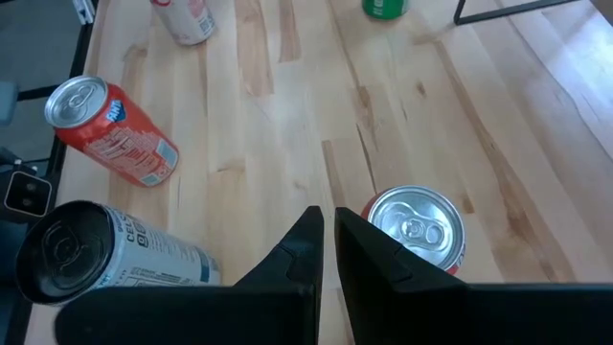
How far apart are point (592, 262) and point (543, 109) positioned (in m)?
0.160

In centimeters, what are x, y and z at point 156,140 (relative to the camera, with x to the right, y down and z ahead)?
(-15.2, -3.1, 31.4)

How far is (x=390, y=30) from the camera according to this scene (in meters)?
0.409

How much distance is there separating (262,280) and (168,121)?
0.380 meters

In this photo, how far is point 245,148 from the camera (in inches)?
14.16

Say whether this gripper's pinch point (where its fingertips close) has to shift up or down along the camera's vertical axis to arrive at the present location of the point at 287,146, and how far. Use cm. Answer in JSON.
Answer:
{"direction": "up", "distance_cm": 4.7}

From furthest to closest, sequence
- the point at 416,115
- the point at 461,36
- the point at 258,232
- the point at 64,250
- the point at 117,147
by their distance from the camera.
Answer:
the point at 461,36
the point at 416,115
the point at 258,232
the point at 117,147
the point at 64,250

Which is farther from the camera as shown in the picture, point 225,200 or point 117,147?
point 225,200

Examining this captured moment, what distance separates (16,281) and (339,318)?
0.223m

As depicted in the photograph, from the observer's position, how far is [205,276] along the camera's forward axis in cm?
26.2

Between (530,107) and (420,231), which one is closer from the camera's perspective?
(420,231)

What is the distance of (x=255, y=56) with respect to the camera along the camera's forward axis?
42.0 centimetres

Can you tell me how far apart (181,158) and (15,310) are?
8.58 inches

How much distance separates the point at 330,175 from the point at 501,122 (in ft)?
0.634

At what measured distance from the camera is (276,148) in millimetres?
354

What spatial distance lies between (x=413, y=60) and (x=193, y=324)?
407mm

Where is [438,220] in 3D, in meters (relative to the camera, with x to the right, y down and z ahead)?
(0.075, 0.028, 0.178)

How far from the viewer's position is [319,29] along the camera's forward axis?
426 mm

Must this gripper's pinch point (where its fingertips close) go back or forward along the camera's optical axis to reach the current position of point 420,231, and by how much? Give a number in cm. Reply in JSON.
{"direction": "forward", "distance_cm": 6.7}

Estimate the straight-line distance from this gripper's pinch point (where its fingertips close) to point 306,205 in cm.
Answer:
21.3

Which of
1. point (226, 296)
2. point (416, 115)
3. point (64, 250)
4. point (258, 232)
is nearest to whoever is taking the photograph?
point (226, 296)

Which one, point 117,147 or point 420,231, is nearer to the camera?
point 420,231

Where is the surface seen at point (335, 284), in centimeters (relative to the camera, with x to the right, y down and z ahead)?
(2.7, 10.3, 28.6)

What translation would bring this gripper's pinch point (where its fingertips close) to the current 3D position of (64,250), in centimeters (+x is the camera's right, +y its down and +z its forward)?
(-13.9, 2.4, 5.5)

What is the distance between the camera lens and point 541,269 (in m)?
0.270

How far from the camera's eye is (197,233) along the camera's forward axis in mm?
323

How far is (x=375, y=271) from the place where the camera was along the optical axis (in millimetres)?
64
